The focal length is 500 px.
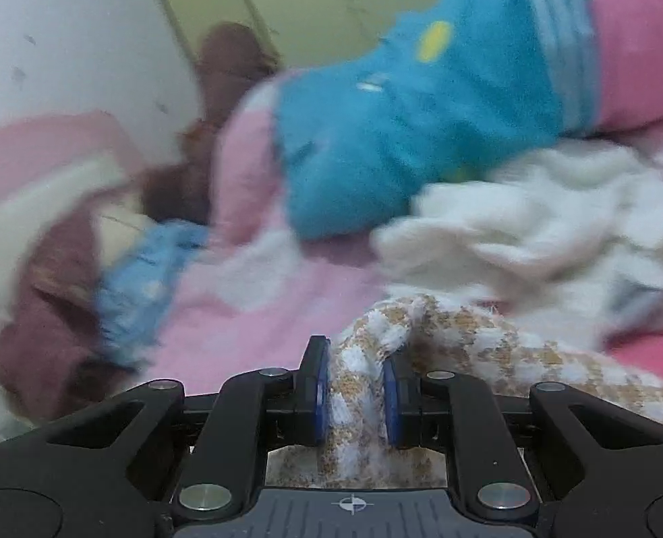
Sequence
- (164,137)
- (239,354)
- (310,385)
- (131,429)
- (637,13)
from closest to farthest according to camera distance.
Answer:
(131,429), (310,385), (637,13), (239,354), (164,137)

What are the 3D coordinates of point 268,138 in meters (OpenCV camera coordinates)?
(-0.107, -0.216, 0.813)

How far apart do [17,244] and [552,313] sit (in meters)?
0.916

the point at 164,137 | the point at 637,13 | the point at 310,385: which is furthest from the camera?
the point at 164,137

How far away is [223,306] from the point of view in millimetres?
726

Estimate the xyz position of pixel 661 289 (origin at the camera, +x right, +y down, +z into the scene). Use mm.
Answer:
(308, 25, 396)

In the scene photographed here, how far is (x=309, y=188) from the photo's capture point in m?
0.679

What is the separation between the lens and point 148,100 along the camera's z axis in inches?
61.30

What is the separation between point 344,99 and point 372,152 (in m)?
0.135

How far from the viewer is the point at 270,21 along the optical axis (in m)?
1.748

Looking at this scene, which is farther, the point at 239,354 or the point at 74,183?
the point at 74,183

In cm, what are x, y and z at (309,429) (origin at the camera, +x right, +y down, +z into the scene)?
(-0.5, 3.4, 10.2)

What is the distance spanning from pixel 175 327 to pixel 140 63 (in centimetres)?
122.5

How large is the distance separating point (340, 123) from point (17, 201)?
702mm

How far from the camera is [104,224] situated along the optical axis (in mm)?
869

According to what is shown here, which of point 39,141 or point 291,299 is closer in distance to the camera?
point 291,299

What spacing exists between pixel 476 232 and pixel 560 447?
0.410 m

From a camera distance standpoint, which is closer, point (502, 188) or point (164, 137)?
point (502, 188)

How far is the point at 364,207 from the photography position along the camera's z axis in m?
0.642

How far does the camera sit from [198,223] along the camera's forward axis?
3.136 ft

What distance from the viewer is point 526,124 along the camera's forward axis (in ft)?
1.759

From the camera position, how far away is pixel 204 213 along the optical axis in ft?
3.071

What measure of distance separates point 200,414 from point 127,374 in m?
0.685
